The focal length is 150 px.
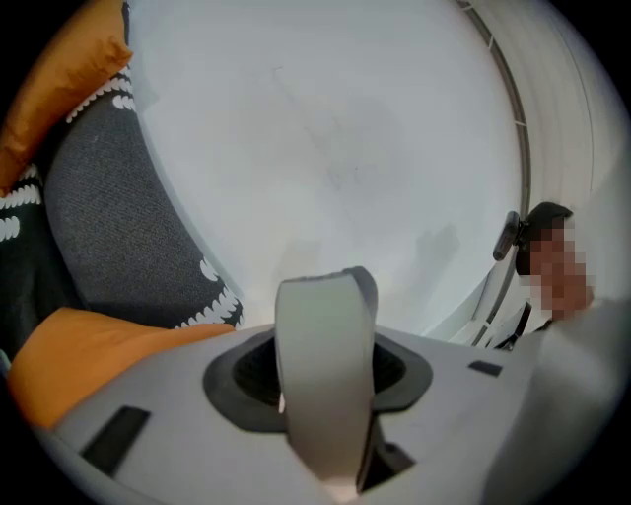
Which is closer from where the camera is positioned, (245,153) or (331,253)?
(245,153)

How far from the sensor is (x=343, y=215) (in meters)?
0.215

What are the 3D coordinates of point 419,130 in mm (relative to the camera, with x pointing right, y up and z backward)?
(174, 207, -181)

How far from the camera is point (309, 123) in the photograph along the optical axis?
0.529 feet

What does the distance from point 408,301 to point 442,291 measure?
0.423ft

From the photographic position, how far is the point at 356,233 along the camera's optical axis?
0.752 ft

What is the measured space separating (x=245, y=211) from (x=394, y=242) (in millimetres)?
248

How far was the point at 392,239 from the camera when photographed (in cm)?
24.6

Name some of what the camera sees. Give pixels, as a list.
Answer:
- book (324, 365)

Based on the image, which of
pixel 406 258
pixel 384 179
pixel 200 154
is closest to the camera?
pixel 200 154

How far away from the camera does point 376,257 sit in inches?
9.97

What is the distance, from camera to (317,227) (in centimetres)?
21.5

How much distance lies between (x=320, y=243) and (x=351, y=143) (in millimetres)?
152

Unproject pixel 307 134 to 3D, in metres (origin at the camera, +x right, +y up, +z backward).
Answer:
(-0.013, 0.155, -0.167)

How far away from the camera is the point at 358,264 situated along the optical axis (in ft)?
0.823

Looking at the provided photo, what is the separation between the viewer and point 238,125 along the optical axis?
146 mm

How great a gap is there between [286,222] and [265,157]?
9.2 centimetres

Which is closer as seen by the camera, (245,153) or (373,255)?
(245,153)
